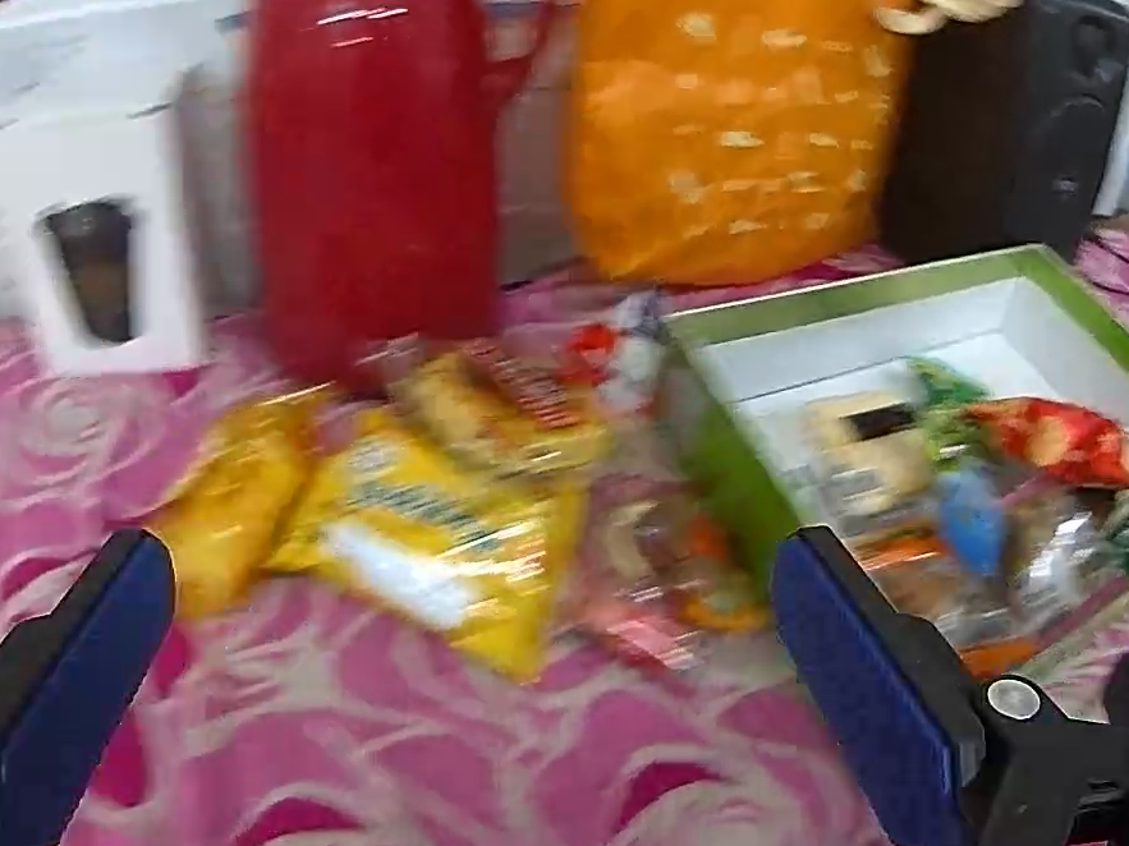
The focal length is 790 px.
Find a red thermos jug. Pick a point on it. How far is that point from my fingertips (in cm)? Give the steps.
Where the fingertips would meet: pixel (472, 518), depth: about 13.1 cm
Red thermos jug: pixel (381, 82), depth: about 33.7 cm
Forward = object depth - fingertip depth = 33.7 - 13.1 = 20.6 cm
Right of the fingertips: about -4.1 cm
Down from the fingertips: about -13.7 cm
Distance = sqrt(forward^2 + right^2 + down^2) = sqrt(20.6^2 + (-4.1)^2 + (-13.7)^2) = 25.1 cm
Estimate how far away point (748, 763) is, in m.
0.24
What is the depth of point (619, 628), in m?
0.27
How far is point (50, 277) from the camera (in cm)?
37.0
